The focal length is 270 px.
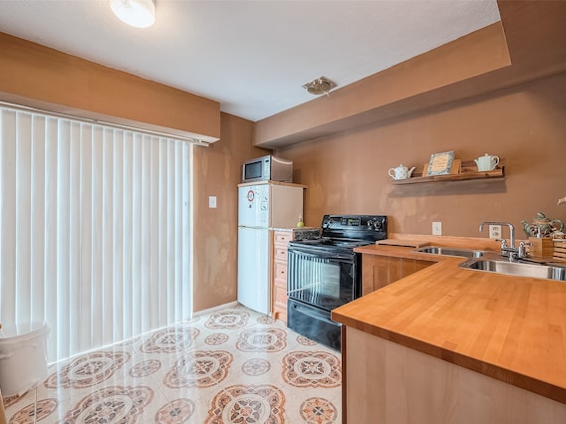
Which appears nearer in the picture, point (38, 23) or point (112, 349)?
point (38, 23)

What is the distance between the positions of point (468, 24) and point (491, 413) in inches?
79.4

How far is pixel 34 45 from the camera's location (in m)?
1.87

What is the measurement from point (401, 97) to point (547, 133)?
974 millimetres

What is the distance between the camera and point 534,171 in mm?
1822

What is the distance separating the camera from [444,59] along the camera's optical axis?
1831 mm

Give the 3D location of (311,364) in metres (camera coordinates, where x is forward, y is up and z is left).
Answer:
(2.04, -1.17, -0.22)

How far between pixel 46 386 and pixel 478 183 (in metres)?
3.42

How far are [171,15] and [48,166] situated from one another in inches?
59.3

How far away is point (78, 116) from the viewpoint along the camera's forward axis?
218cm

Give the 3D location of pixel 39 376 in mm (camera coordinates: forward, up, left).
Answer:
(1787, -1088, 1604)

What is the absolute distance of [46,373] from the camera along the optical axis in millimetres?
1848

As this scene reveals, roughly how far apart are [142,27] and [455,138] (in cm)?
235

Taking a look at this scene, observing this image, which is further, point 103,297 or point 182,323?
point 182,323

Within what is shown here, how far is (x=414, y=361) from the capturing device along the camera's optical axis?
0.69 m

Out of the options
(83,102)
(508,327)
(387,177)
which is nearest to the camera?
(508,327)

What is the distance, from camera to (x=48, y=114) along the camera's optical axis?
2.07 m

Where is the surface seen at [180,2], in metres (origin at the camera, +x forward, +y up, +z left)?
(1.50, 1.16, 0.57)

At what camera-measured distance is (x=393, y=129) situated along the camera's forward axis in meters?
2.52

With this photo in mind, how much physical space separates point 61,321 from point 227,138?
233cm

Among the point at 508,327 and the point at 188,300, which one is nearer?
the point at 508,327

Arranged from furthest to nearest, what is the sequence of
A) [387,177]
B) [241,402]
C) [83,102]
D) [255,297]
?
[255,297]
[387,177]
[83,102]
[241,402]

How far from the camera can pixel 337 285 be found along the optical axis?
2310mm
